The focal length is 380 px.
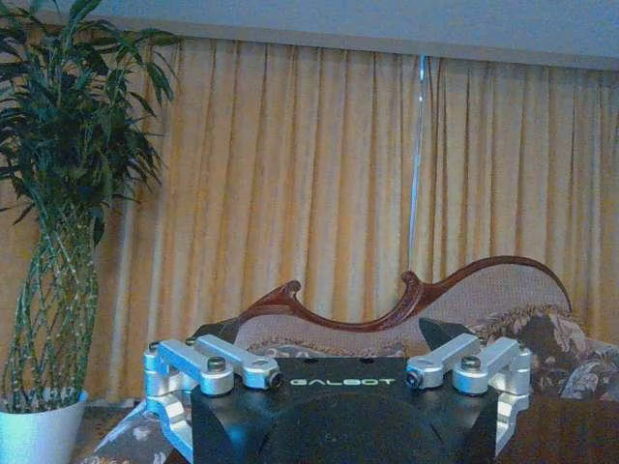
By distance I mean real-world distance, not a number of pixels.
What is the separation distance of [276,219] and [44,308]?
4.087 ft

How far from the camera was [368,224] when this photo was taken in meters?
2.343

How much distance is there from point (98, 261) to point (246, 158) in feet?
3.516

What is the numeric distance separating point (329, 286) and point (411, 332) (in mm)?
679

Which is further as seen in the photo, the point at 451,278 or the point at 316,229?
the point at 316,229

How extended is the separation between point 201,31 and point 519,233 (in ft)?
7.635

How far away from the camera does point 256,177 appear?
2.339m

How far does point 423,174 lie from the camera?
93.26 inches

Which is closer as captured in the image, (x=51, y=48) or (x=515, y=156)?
(x=51, y=48)

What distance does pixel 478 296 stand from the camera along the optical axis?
1.772 meters

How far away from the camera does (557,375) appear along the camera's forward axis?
1.479 m

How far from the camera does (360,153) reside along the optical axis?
2.364 m

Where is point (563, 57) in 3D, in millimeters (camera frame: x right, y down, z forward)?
(1539, -1100, 2296)

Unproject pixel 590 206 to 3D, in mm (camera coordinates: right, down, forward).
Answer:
(1796, -202, 2420)

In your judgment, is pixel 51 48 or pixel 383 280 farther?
pixel 383 280

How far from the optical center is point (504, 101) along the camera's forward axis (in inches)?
96.58

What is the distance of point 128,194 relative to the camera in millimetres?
2278

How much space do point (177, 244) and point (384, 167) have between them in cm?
135.4

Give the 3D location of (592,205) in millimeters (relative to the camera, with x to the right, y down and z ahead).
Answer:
(1805, -207, 2416)

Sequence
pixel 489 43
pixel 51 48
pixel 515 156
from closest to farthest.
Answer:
pixel 51 48 → pixel 489 43 → pixel 515 156

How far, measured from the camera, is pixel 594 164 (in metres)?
2.440

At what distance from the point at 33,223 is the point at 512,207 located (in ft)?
9.672

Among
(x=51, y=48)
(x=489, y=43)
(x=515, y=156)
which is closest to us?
(x=51, y=48)
